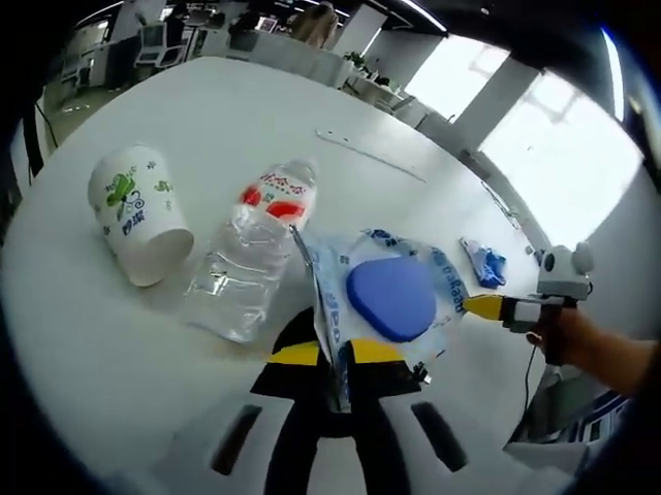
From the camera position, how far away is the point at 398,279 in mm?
170

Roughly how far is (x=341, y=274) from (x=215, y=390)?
11.6cm

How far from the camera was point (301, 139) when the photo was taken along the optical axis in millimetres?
317

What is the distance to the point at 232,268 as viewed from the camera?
11.1 cm

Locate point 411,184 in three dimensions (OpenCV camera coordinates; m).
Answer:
(0.157, -0.128, 0.424)

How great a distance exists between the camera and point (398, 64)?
12.014 ft

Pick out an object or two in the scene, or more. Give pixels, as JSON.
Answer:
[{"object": "table", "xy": [124, 361]}]

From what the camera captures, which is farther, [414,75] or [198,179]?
[414,75]

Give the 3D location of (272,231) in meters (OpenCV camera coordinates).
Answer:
(-0.037, -0.008, 0.122)

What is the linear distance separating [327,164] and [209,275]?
0.248m

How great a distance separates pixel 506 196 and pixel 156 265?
272.2 centimetres

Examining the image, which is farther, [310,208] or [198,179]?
[198,179]

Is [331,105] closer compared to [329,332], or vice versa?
[329,332]

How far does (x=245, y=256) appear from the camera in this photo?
11.3cm

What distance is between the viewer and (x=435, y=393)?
16.1 cm

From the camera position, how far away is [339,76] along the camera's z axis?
2.721 feet

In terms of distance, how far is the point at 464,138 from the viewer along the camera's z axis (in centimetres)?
169.2

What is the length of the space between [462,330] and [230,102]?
1.723 ft
